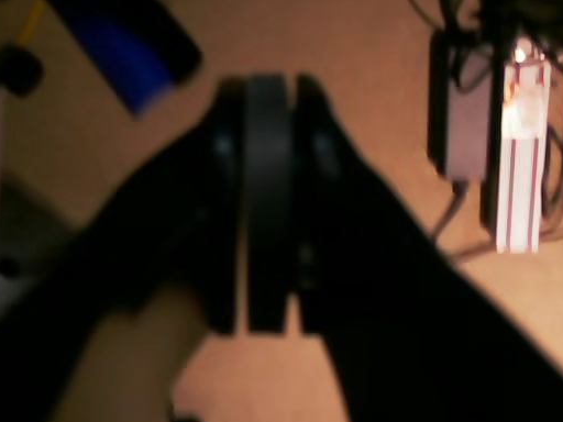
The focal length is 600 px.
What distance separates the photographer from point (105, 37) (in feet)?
0.66

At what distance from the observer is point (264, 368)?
0.83 metres

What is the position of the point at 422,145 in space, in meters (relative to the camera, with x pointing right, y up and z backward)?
(0.217, 0.102, -0.925)

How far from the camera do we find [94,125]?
3.243 feet

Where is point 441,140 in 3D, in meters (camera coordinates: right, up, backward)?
(0.242, 0.109, -0.908)

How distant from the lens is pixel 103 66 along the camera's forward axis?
0.20 metres

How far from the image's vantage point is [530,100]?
83.8 centimetres

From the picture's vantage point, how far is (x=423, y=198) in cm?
96.5

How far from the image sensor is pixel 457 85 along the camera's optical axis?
849 mm

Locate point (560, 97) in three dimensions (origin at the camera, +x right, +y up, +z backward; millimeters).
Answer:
(393, 162, -844)

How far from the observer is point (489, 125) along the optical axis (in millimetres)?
869

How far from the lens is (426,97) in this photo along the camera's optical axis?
891 millimetres
